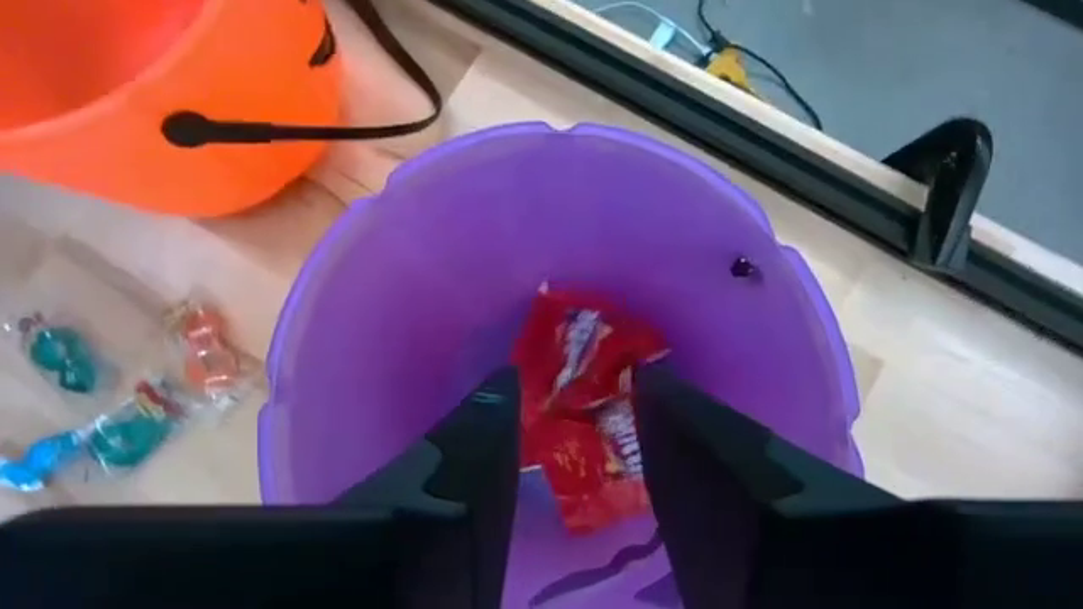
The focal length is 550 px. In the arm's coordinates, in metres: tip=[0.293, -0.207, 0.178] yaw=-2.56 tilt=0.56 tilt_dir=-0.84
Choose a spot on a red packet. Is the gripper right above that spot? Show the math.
Red packet: pixel (584, 344)
Where the gripper would land: (592, 401)
Error right in the picture ≈ -0.003 m
Error up in the picture ≈ 0.027 m
Picture right, in the arm's axes = (cos(yaw), sin(yaw)) = (cos(-2.56), sin(-2.56)) = (-0.836, -0.549)
Picture up, in the arm's axes = (-sin(yaw), cos(yaw)) = (0.549, -0.836)
Move = error right × picture right + error up × picture up = -0.003 × (-0.836, -0.549) + 0.027 × (0.549, -0.836) = (0.017, -0.021) m
Goal = tip + move = (0.293, -0.207) + (0.017, -0.021) = (0.310, -0.228) m
Length of the move = √(0.017² + (-0.021)²) = 0.027 m
Lined up (within 0.02 m)? 0.027 ≥ 0.02, so no
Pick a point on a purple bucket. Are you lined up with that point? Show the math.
Purple bucket: pixel (532, 203)
Where the gripper would land: (592, 401)
Error right in the picture ≈ -0.021 m
Error up in the picture ≈ 0.072 m
Picture right, in the arm's axes = (cos(yaw), sin(yaw)) = (cos(-2.56), sin(-2.56)) = (-0.836, -0.549)
Picture up, in the arm's axes = (-sin(yaw), cos(yaw)) = (0.549, -0.836)
Move = error right × picture right + error up × picture up = -0.021 × (-0.836, -0.549) + 0.072 × (0.549, -0.836) = (0.057, -0.049) m
Goal = tip + move = (0.293, -0.207) + (0.057, -0.049) = (0.350, -0.256) m
Length of the move = √(0.057² + (-0.049)²) = 0.075 m
Lined up (within 0.02 m)? 0.075 ≥ 0.02, so no
